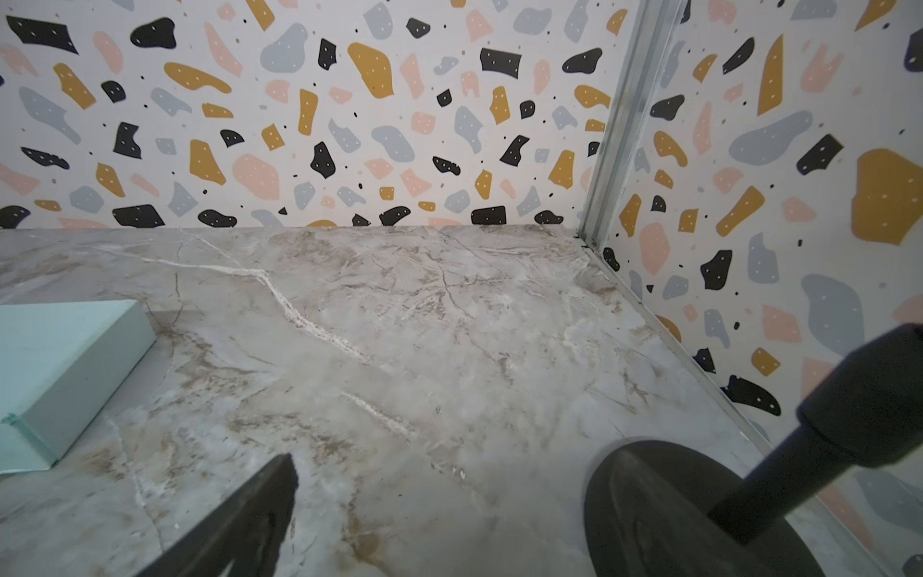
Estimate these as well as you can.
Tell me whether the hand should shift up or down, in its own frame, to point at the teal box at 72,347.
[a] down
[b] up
a
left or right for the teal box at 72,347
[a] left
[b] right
a
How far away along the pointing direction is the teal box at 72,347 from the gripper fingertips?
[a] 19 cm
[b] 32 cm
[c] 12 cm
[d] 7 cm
c
